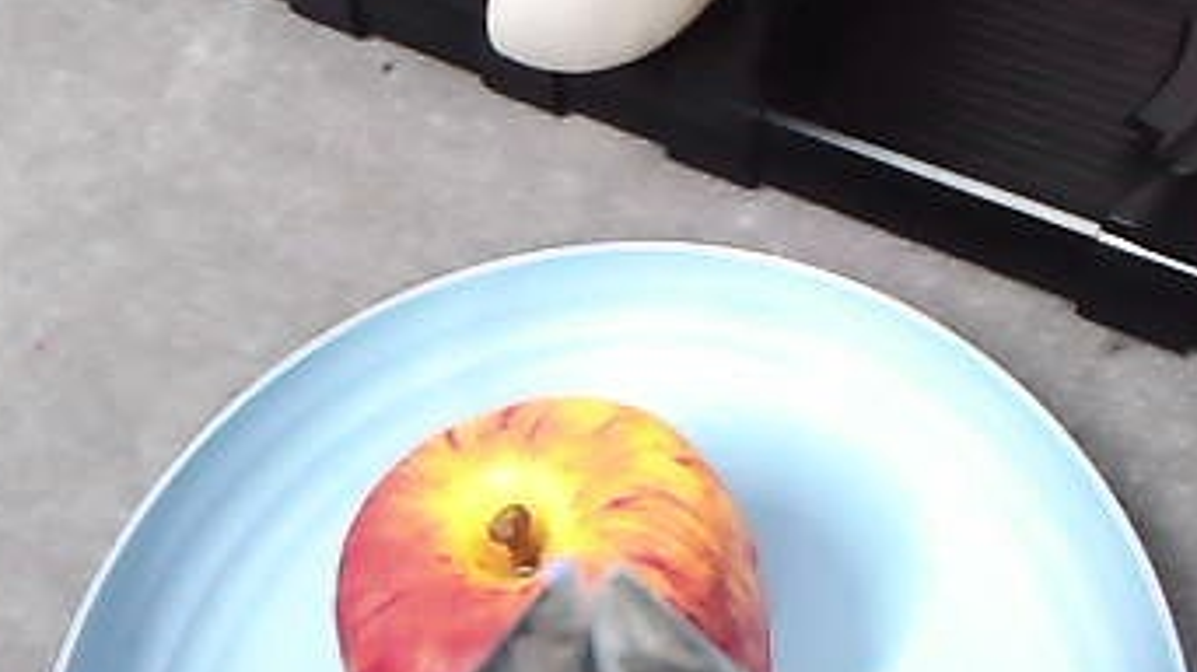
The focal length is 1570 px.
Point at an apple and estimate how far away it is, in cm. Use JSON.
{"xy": [530, 488], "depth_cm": 25.1}
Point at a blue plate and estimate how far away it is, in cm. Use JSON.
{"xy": [978, 670], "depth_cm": 28.6}
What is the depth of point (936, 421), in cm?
30.5
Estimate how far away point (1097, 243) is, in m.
0.314
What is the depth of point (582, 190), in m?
0.370
